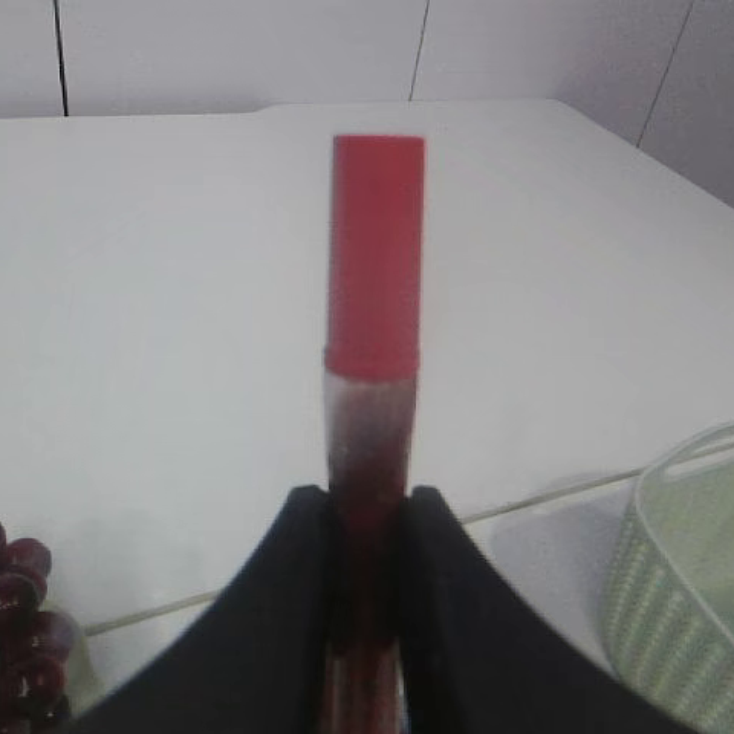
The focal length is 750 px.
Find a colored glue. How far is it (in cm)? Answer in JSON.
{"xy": [373, 308], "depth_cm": 9.6}
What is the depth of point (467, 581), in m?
0.089
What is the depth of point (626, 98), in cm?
102.9
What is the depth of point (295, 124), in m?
0.810
